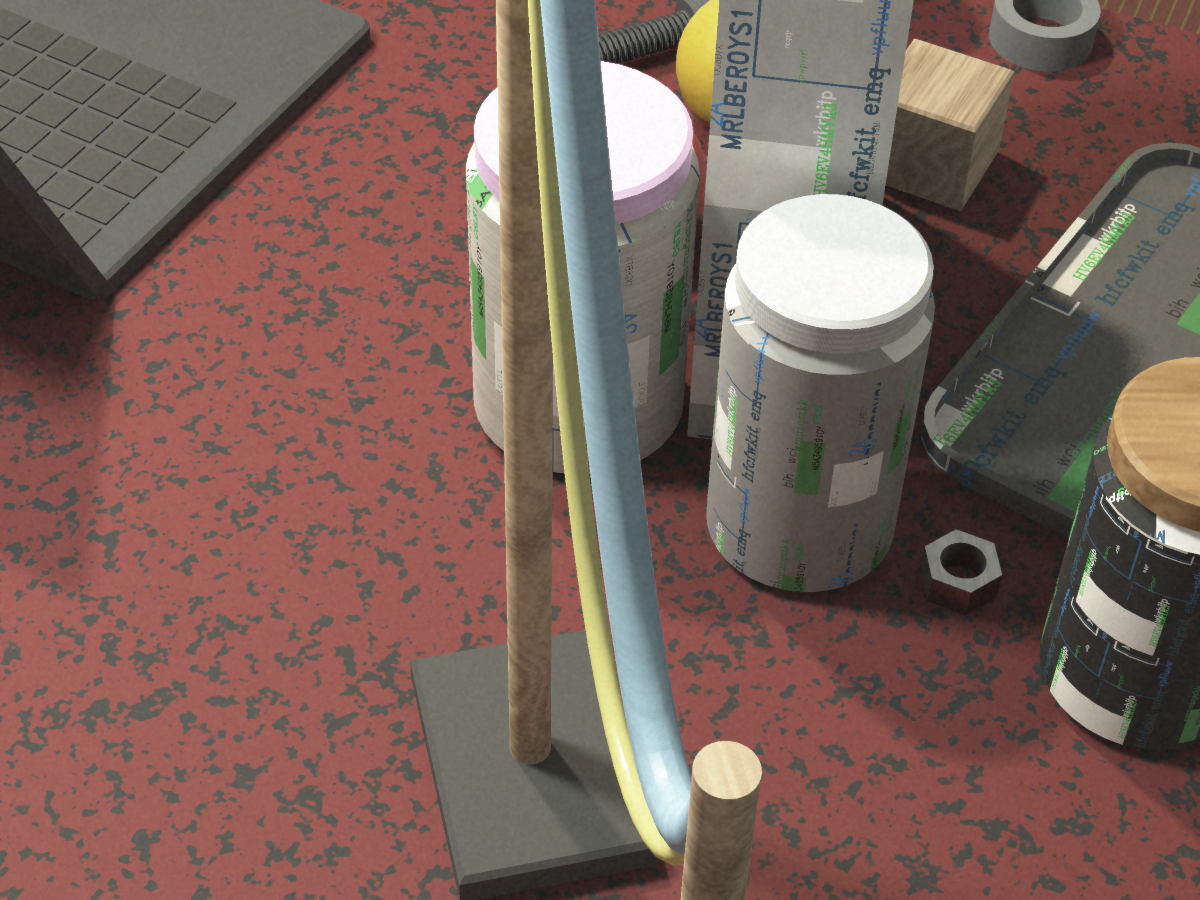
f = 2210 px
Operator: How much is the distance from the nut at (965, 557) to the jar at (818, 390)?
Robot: 12.5 centimetres
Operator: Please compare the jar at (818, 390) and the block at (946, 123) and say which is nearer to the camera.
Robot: the jar
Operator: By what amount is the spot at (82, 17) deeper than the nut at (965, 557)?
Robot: 19.5 centimetres
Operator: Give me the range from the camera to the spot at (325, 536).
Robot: 82.3 centimetres
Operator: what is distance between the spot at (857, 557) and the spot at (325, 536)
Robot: 19.7 centimetres
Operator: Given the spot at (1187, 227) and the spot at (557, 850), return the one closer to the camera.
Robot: the spot at (557, 850)
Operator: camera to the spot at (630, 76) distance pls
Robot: 78.3 centimetres
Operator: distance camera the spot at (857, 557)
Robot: 79.5 centimetres
